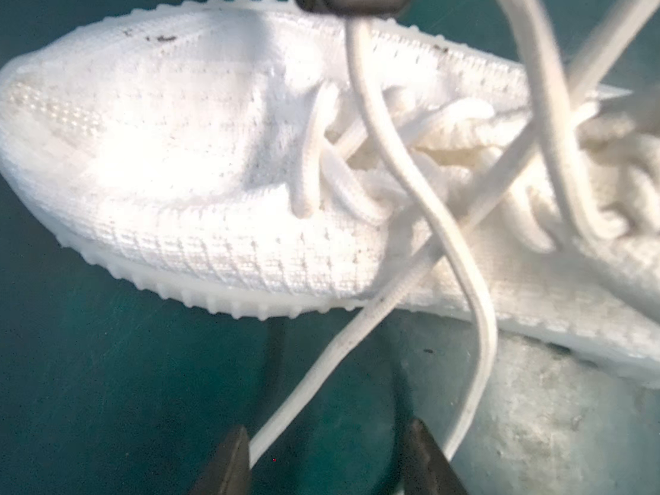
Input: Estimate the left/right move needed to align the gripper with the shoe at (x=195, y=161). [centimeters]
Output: left 3.4 centimeters
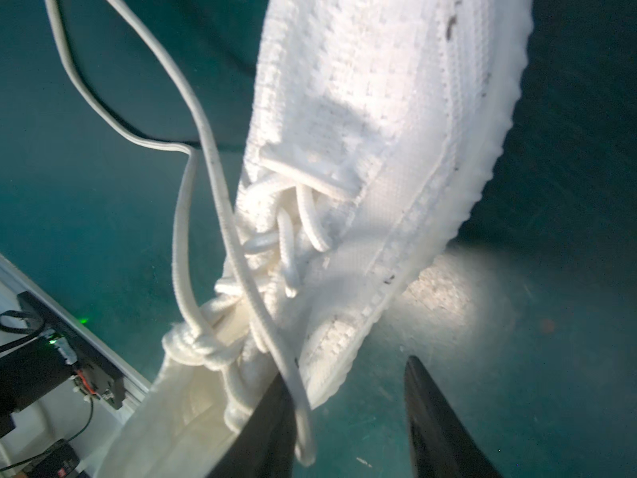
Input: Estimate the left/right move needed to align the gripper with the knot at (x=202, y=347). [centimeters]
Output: left 4.7 centimeters
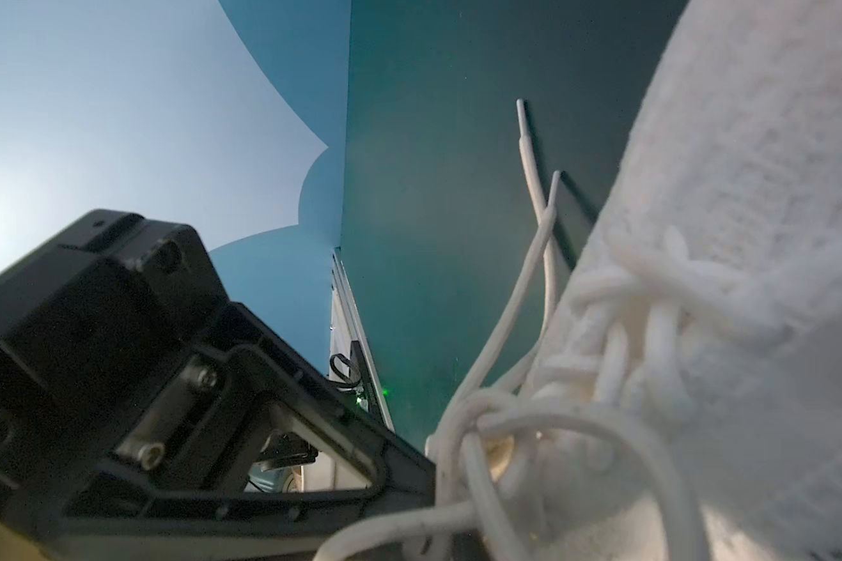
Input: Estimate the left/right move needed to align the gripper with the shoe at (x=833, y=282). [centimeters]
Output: right 6.1 centimeters
